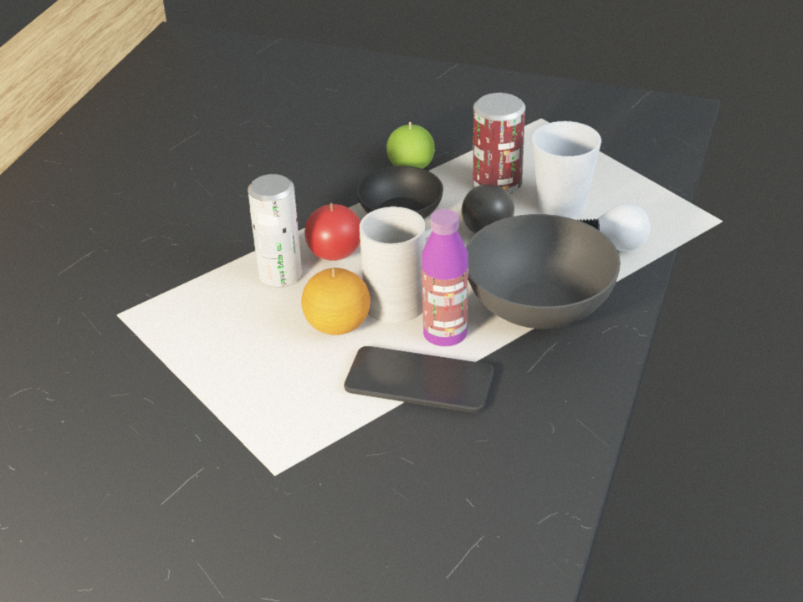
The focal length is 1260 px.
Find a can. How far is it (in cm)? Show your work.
Position in the image: (275, 230)
Edges: (269, 175), (282, 287)
Apparent size = sqrt((282 - 269)^2 + (287 - 175)^2) = 113 px
True size: about 13.9 cm
Distance from the camera = focal length * true size / apparent size = 1260 * 13.9 / 113 = 155.0 cm
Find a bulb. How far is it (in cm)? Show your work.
Position in the image: (623, 226)
Edges: (606, 236), (630, 204)
Apparent size = sqrt((630 - 606)^2 + (236 - 204)^2) = 40 px
True size: about 4.9 cm
Distance from the camera = focal length * true size / apparent size = 1260 * 4.9 / 40 = 154.3 cm
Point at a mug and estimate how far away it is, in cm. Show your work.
Position in the image: (393, 262)
Edges: (395, 207), (395, 323)
Apparent size = 323 - 207 = 116 px
True size: about 13.4 cm
Distance from the camera = focal length * true size / apparent size = 1260 * 13.4 / 116 = 145.6 cm
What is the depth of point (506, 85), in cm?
188.8
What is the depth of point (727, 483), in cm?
220.7
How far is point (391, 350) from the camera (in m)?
1.412
